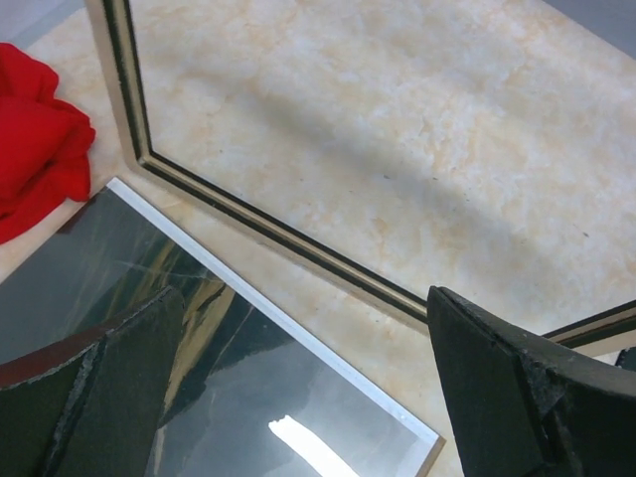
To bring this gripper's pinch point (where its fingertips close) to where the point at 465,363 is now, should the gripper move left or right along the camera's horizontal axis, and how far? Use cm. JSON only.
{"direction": "right", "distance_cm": 4.3}

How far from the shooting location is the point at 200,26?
499 millimetres

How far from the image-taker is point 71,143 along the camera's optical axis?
38.6cm

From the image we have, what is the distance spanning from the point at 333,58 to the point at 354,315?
1.006 ft

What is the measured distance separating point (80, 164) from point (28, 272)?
0.111 metres

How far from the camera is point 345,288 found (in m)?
0.428

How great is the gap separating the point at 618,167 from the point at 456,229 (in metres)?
0.236

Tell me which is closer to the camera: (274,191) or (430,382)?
(430,382)

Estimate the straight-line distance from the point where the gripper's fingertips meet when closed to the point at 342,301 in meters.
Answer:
0.280

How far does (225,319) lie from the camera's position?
39.7 centimetres

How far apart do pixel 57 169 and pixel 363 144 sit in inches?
12.19

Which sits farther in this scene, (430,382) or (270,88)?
(270,88)

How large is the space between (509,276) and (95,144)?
45.4 centimetres

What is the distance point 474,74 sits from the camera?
0.541 m

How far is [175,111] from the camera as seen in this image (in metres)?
0.460

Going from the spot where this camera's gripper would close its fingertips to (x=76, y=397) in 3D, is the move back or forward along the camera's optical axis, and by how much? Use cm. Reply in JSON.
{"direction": "back", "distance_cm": 7.2}

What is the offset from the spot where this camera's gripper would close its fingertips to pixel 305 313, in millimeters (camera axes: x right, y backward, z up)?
(-7, -265, -53)

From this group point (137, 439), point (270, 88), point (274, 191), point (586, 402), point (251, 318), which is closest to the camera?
point (586, 402)

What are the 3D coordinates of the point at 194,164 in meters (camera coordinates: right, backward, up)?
(-0.130, -0.444, 0.077)

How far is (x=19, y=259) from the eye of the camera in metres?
0.386

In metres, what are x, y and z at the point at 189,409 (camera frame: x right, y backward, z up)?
(-0.112, -0.368, -0.149)

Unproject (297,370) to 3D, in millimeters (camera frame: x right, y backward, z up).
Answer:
(-19, -393, -121)

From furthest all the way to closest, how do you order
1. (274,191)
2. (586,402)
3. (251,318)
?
(274,191) > (251,318) > (586,402)

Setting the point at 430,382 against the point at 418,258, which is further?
the point at 418,258

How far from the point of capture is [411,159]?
48.8cm

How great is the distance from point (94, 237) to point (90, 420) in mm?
362

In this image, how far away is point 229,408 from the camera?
37.3cm
